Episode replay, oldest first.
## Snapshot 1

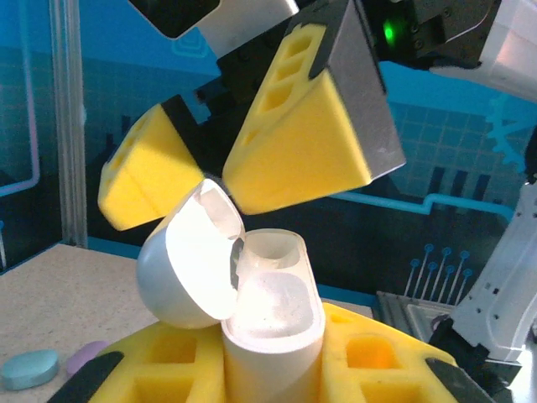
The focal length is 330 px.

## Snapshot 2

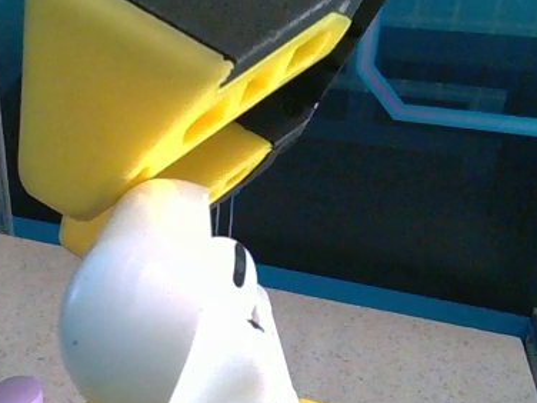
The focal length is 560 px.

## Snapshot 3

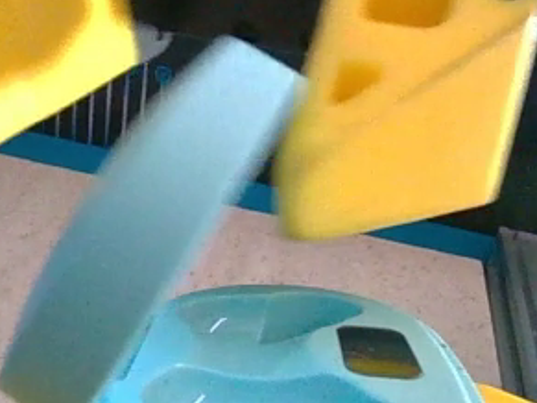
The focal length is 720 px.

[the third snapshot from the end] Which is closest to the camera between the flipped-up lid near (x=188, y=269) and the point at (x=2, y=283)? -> The flipped-up lid near (x=188, y=269)
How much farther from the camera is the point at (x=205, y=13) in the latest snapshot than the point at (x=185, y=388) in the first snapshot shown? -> 10 cm
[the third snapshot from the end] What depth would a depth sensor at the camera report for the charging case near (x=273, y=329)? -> 6 cm
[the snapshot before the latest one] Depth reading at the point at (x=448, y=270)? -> 67 cm
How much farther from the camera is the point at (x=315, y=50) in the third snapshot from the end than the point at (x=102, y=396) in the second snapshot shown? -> 3 cm
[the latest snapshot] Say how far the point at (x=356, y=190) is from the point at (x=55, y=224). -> 58 cm
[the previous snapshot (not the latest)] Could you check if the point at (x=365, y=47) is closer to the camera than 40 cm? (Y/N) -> N
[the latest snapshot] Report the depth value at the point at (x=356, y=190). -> 9 cm
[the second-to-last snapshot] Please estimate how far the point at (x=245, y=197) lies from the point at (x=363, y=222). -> 14 cm
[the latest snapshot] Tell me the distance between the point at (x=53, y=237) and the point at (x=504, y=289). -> 40 cm
